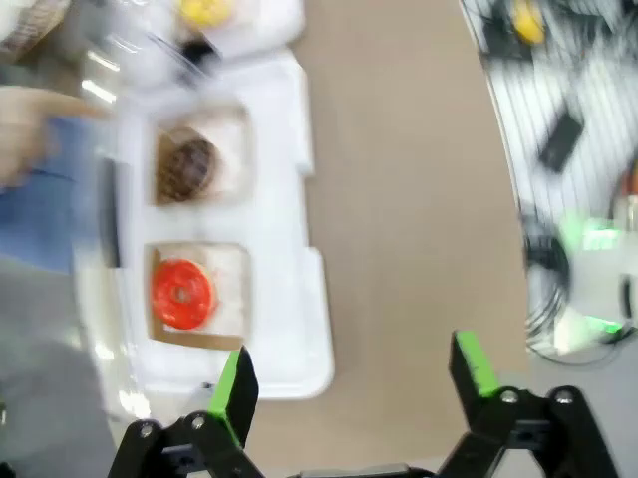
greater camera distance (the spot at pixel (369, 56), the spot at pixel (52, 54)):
the spot at pixel (52, 54)
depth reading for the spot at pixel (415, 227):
419 mm
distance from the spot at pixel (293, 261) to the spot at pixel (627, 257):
441 mm
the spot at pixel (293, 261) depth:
436 mm
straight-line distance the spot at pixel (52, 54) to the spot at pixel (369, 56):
668 mm
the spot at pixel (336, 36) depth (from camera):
445 mm
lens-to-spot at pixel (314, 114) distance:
445 mm
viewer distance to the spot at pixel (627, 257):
345 mm
